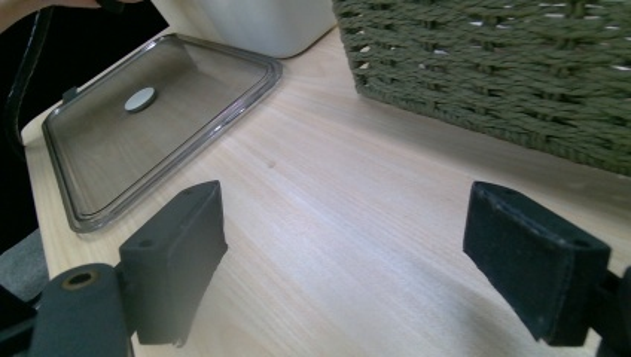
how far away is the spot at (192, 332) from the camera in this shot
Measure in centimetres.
15.3 centimetres
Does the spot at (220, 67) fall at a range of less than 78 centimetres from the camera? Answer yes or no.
Yes
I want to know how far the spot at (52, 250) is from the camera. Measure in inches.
9.1 inches
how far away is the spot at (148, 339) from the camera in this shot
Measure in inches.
2.7 inches
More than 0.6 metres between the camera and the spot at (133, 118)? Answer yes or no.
No
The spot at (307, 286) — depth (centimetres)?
14.8 centimetres
